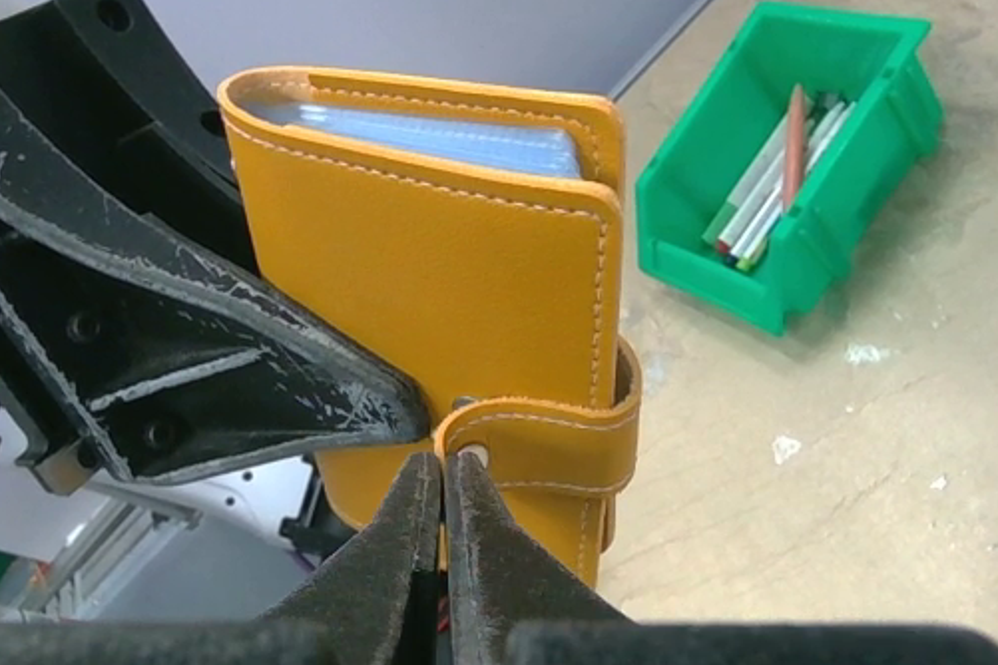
Say how far the card holder located at <451, 255> is from the green bin located at <831, 50>. Measure in centimetres. Number only. 48.1
In the real world, how wide is the green bin located at <831, 50> (centimetres)? Number only. 13.1
For the green bin located at <831, 50> and the card holder, whose distance to the camera is larger? green bin
